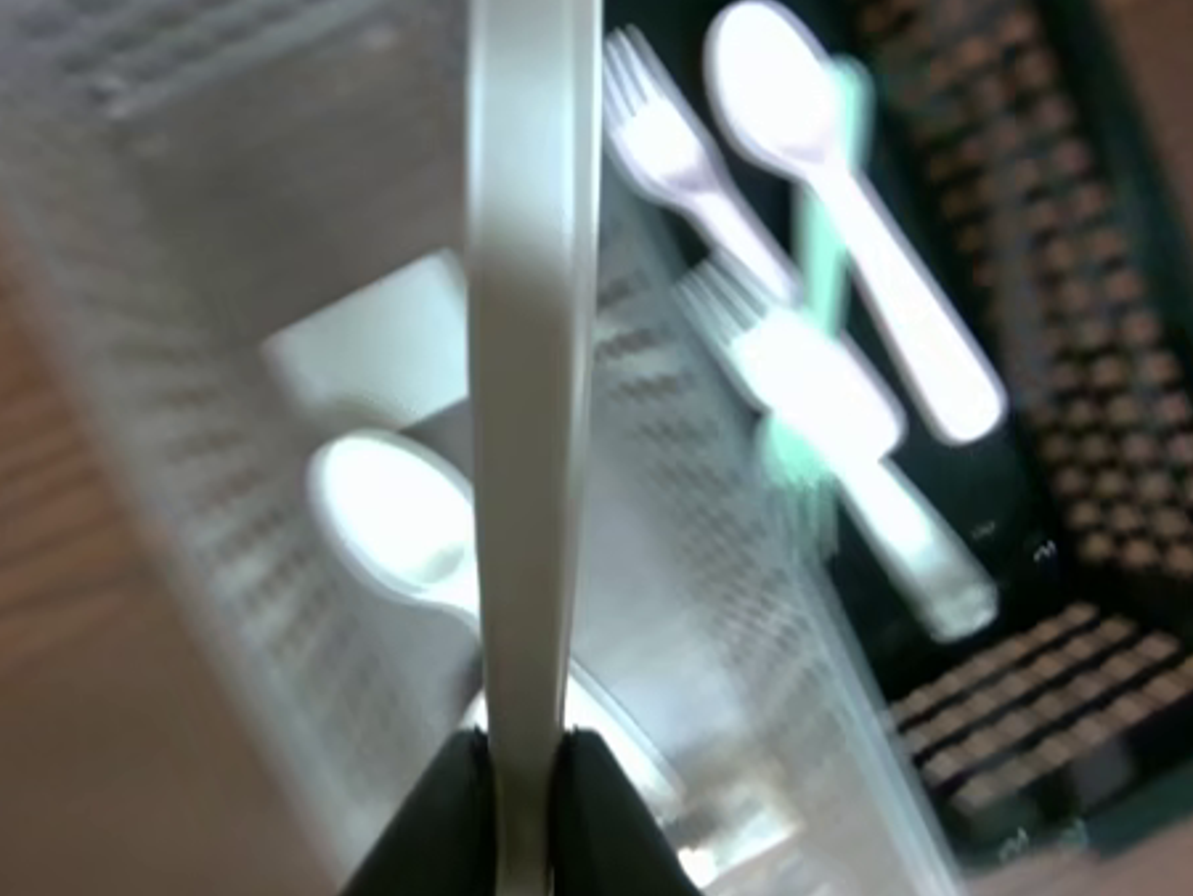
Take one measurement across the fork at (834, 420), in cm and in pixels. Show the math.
Real size ~ 15.4 cm
Opposite edges: (710, 261), (990, 620)
Apparent size = sqrt((990 - 710)**2 + (620 - 261)**2) = 455 px
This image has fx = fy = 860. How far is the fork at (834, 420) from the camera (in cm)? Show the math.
Depth = focal length * real size / apparent size = 860 * 15.4 / 455 = 29.1 cm
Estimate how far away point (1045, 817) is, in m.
0.215
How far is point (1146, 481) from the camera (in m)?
0.248
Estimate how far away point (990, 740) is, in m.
0.247
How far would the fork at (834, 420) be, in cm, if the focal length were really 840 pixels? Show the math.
Depth = focal length * real size / apparent size = 840 * 15.4 / 455 = 28.4 cm
